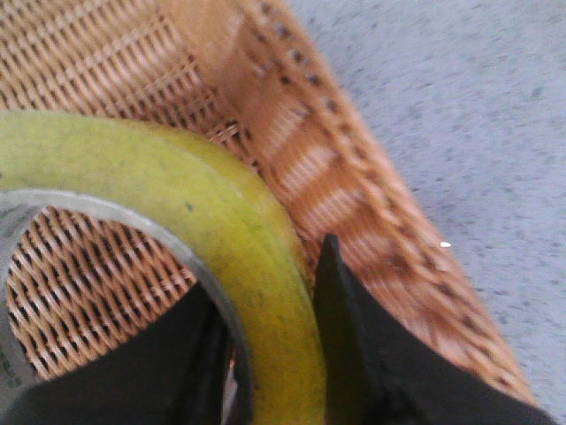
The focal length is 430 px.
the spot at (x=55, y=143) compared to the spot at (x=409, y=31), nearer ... the spot at (x=55, y=143)
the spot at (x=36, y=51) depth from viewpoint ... 219 millimeters
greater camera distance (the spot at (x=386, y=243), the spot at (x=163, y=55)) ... the spot at (x=163, y=55)
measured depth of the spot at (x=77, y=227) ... 209 millimeters
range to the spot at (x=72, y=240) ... 209 millimeters
